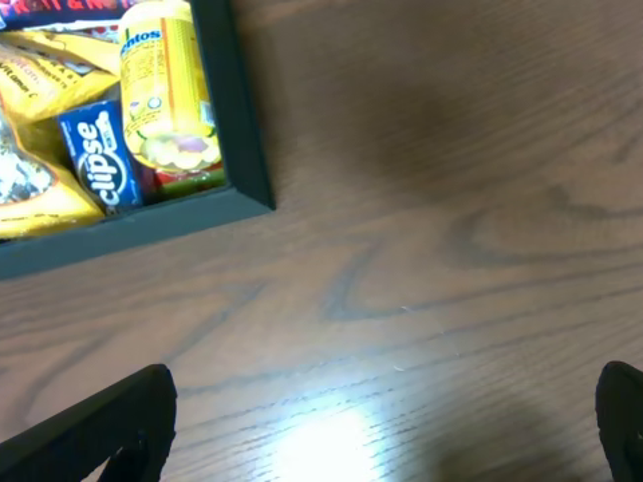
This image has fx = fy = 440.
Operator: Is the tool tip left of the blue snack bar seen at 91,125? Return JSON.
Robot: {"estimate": false}
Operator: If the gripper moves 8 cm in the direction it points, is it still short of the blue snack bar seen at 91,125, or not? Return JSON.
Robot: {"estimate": true}
